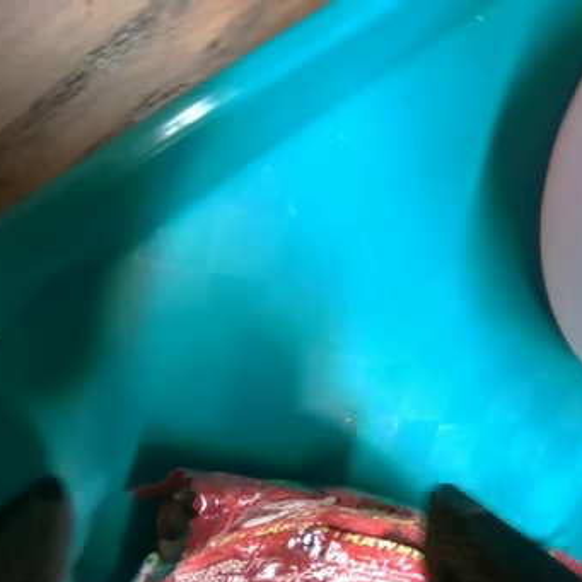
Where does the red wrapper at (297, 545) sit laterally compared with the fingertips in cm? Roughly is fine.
Right 1 cm
